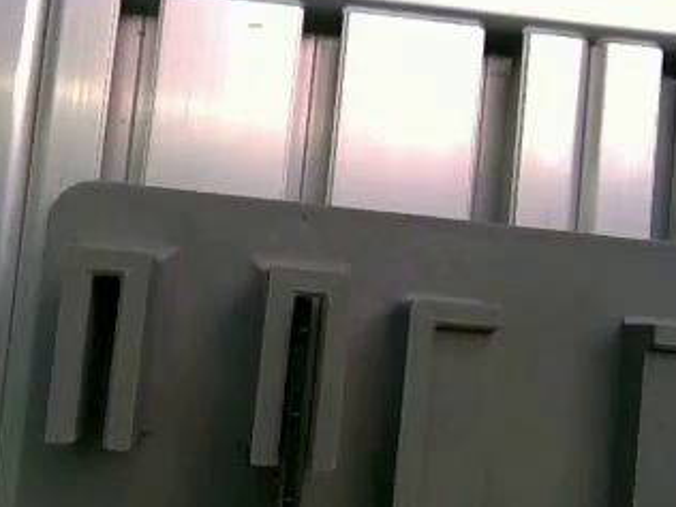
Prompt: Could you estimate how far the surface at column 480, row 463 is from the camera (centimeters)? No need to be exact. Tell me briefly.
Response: 17 centimetres or so.

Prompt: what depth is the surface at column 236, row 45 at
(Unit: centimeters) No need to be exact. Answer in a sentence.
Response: That's 18 centimetres.

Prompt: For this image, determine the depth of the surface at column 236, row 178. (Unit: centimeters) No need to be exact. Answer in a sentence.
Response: It's about 18 centimetres away.

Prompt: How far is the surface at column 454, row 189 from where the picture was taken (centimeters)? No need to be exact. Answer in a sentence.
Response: I'd say 19 centimetres.

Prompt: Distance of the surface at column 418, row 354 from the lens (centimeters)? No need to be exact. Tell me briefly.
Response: Close to 17 centimetres.

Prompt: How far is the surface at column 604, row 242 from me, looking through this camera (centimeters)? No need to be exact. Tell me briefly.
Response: Depth: 18 centimetres.

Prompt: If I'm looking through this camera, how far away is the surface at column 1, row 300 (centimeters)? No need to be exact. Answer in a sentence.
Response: It's roughly 17 centimetres from the lens.

